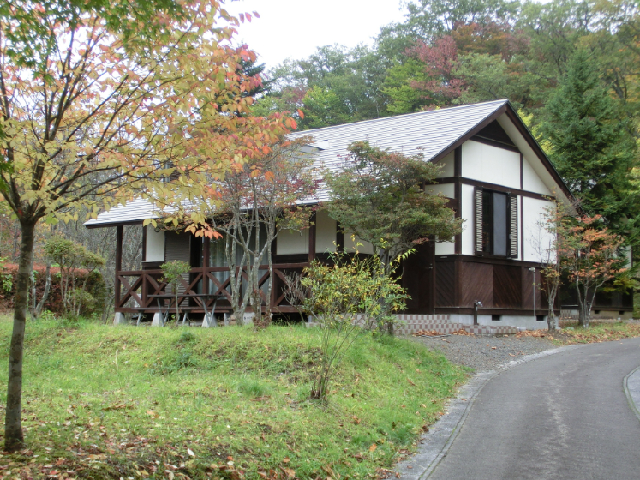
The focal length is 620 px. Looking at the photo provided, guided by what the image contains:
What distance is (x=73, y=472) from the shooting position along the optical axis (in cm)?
444

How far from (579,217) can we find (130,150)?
58.1 ft

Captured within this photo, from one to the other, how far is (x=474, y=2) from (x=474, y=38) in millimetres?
3929

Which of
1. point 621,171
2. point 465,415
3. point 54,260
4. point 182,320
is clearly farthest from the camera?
point 621,171

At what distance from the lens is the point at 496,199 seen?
17.3 meters

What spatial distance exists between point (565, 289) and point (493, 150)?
7.58 meters

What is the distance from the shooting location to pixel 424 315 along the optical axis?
613 inches

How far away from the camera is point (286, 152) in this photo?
12.4m

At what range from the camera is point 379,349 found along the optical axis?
409 inches

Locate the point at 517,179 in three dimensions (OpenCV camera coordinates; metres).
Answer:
(5.78, -1.77, 18.28)

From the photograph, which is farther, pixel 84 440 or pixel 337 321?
pixel 337 321

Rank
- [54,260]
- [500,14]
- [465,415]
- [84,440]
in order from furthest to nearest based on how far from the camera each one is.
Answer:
[500,14], [54,260], [465,415], [84,440]

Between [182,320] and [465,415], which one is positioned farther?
[182,320]

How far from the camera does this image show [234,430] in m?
6.15

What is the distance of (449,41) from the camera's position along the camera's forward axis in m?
33.5

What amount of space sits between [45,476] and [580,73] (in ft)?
77.4

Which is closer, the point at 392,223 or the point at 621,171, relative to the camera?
the point at 392,223

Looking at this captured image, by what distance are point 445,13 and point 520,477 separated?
36324 mm

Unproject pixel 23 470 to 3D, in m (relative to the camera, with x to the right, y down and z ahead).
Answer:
(-2.12, 1.64, 4.40)

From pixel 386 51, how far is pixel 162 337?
30883 millimetres

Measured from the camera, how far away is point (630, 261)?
78.3ft

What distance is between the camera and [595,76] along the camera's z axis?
76.1ft

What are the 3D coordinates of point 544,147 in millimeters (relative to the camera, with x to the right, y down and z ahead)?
(9648, -3959, 26791)
